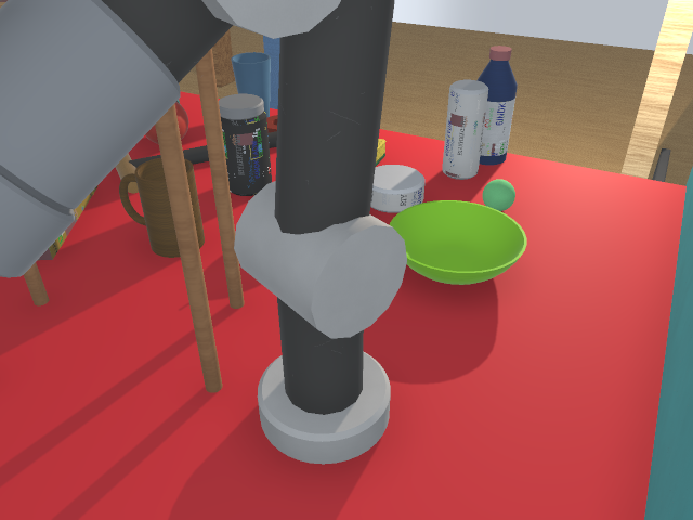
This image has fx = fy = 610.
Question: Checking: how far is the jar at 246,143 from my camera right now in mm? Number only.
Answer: 809

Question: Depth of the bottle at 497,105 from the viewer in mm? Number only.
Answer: 884

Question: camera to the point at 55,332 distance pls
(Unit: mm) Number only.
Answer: 620

